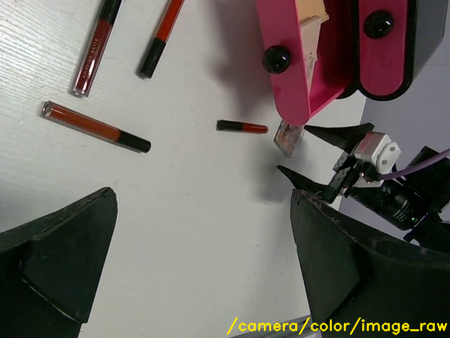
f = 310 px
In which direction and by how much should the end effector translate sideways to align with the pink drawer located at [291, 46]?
8.8 centimeters right

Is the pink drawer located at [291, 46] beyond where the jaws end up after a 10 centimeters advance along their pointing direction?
yes

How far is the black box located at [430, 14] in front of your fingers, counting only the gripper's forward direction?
30.1 centimeters

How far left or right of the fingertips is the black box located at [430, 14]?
27.1 centimeters right

